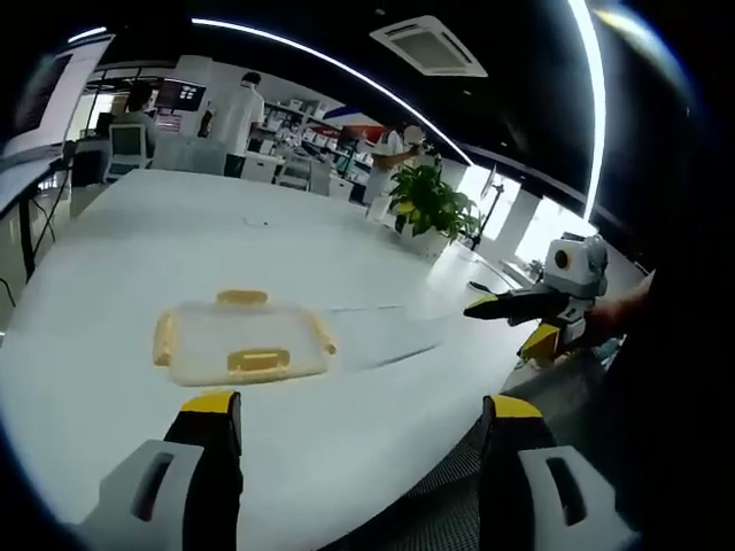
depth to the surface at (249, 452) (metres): 0.140
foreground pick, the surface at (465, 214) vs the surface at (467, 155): surface at (465, 214)
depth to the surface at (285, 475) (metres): 0.136
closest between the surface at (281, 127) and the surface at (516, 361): surface at (516, 361)
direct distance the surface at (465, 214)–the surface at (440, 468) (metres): 0.829
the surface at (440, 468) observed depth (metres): 0.184
